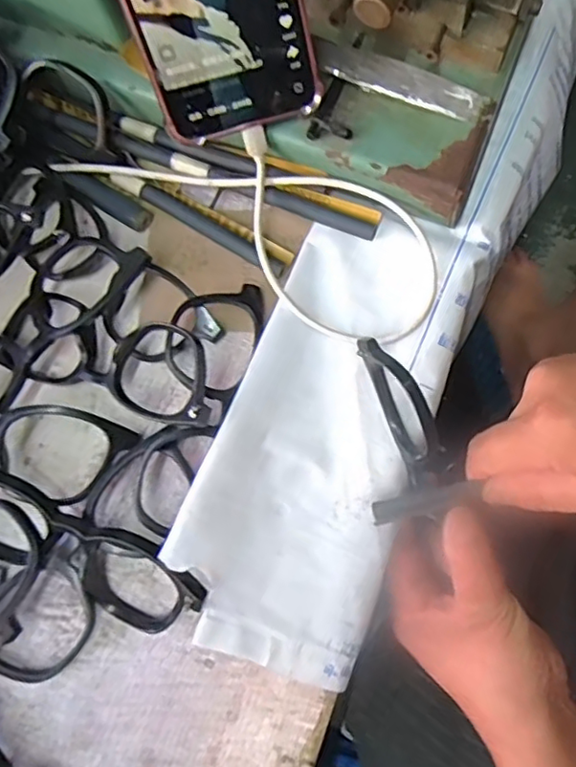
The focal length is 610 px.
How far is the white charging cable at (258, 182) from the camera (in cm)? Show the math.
Edge pixels: (101, 164), (393, 344)
True size ≈ 18.5 cm
Apparent size = √((393 − 101)² + (344 − 164)²) = 343 px
Distance from the camera = focal length × true size ÷ apparent size = 610 × 18.5 ÷ 343 = 32.9 cm
